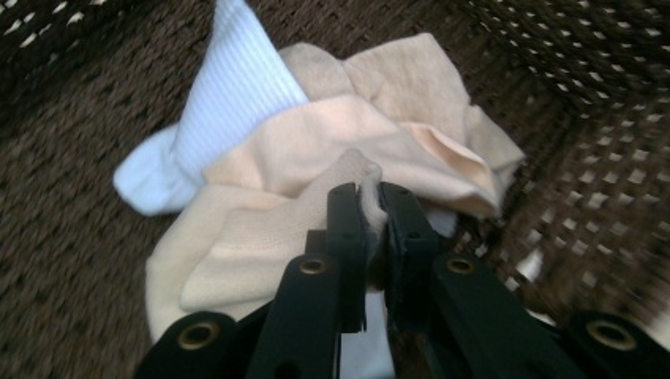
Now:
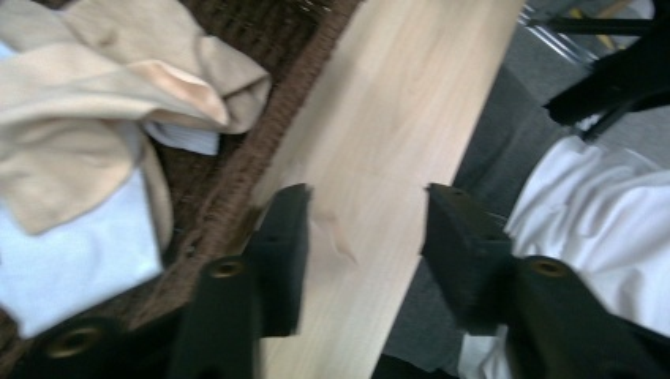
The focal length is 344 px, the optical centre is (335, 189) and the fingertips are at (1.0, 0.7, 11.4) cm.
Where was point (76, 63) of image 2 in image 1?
[361, 119]
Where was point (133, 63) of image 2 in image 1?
[400, 124]
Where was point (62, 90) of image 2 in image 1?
[366, 151]
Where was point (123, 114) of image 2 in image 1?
[437, 193]
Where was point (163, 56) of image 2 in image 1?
[432, 121]
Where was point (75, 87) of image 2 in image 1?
[374, 148]
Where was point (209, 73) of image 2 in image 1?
[470, 146]
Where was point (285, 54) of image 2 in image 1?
[529, 134]
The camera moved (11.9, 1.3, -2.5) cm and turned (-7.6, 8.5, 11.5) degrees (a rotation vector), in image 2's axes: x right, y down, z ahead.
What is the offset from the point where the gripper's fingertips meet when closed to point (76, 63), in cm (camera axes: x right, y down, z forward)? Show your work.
Same point in image 1: (361, 119)
Lens distortion: small
Corrected for the turn = (361, 119) rotated by (7.6, -8.5, -11.5) degrees = (290, 71)
Parallax in x = 290 - 76 = 214 px
Pixels from centre = 290 - 335 = -45 px
Depth = (focal length * move right - pixels from centre * move ahead) / parallax = (344 * 11.9 - (-45) * (-2.5)) / 214 = (4093.6 - 112.5) / 214 = 3981.1 / 214 = 18.6 cm
Right of the camera ≈ -14.2 cm
Down from the camera ≈ -6.9 cm
From the fingertips = (right, down, depth) - fingertips = (-14.2, -6.9, 18.6) - (1.0, 0.7, 11.4) = (-15.2, -7.6, 7.2) cm
Would closing now pinch that exact spot? no
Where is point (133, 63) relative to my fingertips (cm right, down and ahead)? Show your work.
Same point in image 1: (400, 124)
Lens distortion: small
Corrected for the turn = (400, 124) rotated by (7.6, -8.5, -11.5) degrees = (331, 70)
Parallax in x = 331 - 133 = 198 px
Pixels from centre = 331 - 335 = -4 px
Depth = (focal length * move right - pixels from centre * move ahead) / parallax = (344 * 11.9 - (-4) * (-2.5)) / 198 = (4093.6 - 10) / 198 = 4083.6 / 198 = 20.6 cm
Right of the camera = (x - centre x) * depth / focal length = (133 - 335) * 20.6 / 344 = -12.1 cm
Down from the camera = (y - centre y) * depth / focal length = (63 - 189) * 20.6 / 344 = -7.5 cm
From the fingertips = (right, down, depth) - fingertips = (-12.1, -7.5, 20.6) - (1.0, 0.7, 11.4) = (-13.1, -8.2, 9.2) cm
Would closing now pinch that exact spot? no
